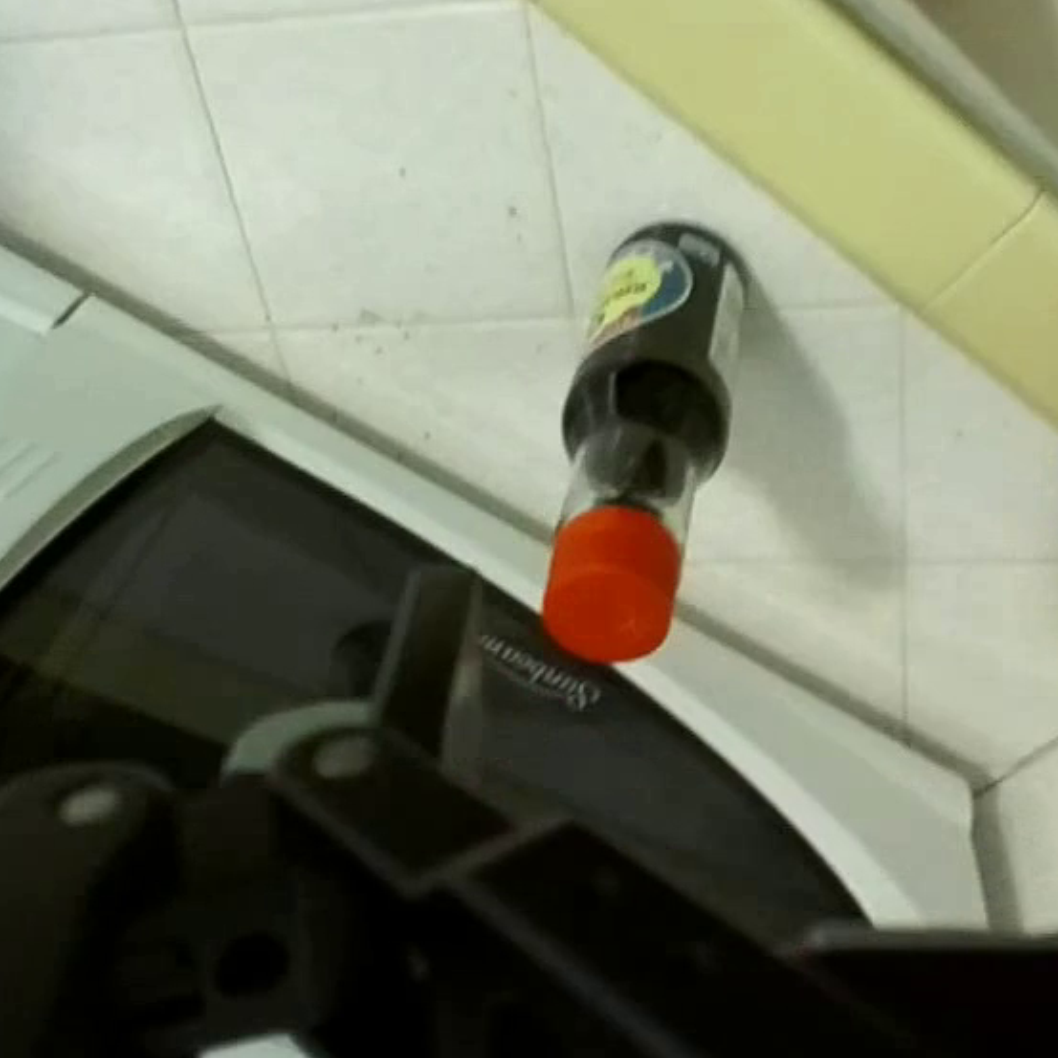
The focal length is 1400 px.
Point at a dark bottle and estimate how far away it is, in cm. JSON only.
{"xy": [645, 402], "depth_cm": 37.9}
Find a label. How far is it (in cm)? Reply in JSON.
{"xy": [645, 287], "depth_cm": 41.8}
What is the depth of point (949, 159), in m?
0.428
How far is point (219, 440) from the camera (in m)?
0.468
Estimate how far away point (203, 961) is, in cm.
11.2
